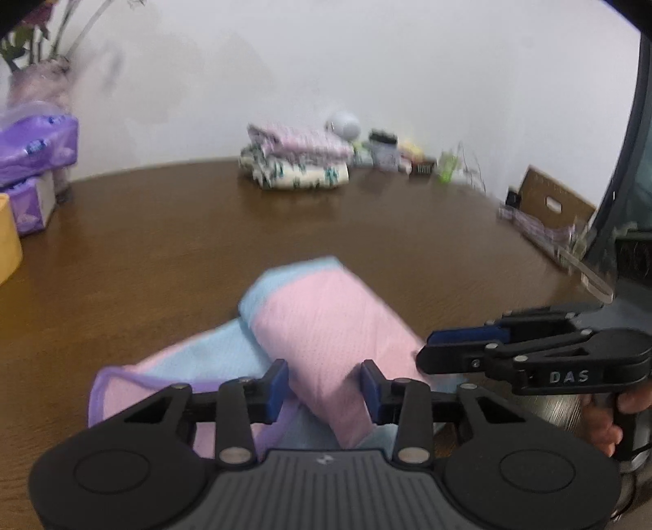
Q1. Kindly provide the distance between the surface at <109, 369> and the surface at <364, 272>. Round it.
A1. 0.26 m

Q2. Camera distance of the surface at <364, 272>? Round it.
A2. 0.32 m

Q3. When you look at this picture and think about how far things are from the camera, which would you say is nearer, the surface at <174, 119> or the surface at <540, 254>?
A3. the surface at <174, 119>

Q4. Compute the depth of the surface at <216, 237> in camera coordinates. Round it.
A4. 0.32 m

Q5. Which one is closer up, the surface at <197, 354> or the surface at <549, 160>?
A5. the surface at <197, 354>

